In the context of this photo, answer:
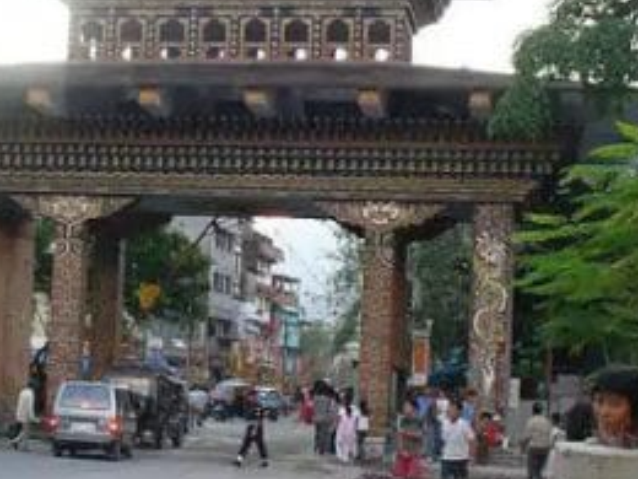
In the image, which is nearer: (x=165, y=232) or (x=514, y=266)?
(x=514, y=266)

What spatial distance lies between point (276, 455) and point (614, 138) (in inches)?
394

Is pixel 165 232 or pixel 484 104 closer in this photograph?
pixel 484 104

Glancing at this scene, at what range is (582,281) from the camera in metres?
13.2

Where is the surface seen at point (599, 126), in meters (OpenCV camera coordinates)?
(5.24, -2.10, 26.70)

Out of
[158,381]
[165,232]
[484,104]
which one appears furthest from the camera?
[165,232]

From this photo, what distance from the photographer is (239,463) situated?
27.2 meters

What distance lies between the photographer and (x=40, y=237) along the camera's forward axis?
4715cm

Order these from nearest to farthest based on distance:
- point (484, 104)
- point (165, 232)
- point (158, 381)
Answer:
point (484, 104) < point (158, 381) < point (165, 232)

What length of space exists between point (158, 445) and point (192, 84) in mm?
9238

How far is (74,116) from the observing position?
29.1 m

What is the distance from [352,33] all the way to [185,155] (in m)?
4.57

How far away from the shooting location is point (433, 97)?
27408 millimetres

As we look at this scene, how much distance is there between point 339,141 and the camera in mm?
28497

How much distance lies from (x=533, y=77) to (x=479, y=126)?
3821 millimetres

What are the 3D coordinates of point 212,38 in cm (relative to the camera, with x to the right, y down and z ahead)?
(-232, -437, 3099)

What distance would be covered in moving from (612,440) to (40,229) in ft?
136

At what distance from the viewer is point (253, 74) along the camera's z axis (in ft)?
90.5

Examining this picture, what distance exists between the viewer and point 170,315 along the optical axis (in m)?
63.1

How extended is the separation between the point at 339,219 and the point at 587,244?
1604cm

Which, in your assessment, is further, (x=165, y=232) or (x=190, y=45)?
(x=165, y=232)

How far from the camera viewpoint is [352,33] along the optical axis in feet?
99.9

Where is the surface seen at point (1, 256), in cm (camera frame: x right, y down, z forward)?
(-703, 38, 3123)
